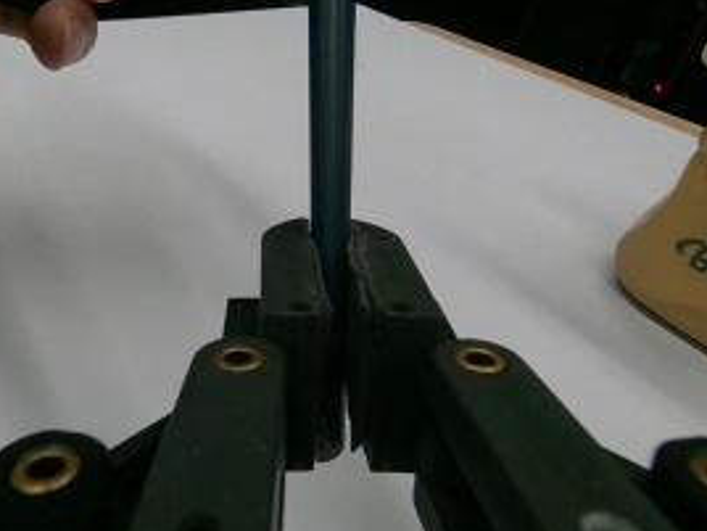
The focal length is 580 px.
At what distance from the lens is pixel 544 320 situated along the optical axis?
0.219 metres

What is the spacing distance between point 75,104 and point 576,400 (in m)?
0.283

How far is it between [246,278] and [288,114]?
0.523 feet

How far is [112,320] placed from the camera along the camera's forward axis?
0.589 ft

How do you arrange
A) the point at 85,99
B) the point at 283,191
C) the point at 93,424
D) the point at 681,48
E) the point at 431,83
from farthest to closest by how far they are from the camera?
the point at 681,48 → the point at 431,83 → the point at 85,99 → the point at 283,191 → the point at 93,424

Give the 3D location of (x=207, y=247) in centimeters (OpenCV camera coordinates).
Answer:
(-5.8, -0.7, 22.0)

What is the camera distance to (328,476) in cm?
15.0

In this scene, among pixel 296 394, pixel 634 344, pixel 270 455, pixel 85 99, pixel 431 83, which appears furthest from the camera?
pixel 431 83

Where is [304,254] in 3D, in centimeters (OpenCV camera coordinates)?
(-0.7, -0.2, 8.1)

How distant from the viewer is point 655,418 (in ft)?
0.620

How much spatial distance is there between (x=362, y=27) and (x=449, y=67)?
4.21 inches

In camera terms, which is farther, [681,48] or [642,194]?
[681,48]

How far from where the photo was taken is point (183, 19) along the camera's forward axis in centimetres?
45.6

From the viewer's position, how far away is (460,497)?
0.229 feet

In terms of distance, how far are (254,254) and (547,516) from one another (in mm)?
182

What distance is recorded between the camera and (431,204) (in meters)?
0.276

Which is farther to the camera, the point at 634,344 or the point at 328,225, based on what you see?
the point at 634,344

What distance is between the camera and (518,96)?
1.396 ft

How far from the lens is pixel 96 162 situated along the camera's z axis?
257 millimetres

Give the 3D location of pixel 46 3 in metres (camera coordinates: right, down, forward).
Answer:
(-0.082, -0.070, 0.142)

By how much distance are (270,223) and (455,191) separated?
10.0cm

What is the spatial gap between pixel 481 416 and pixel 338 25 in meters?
0.054

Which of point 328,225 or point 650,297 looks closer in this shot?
point 328,225
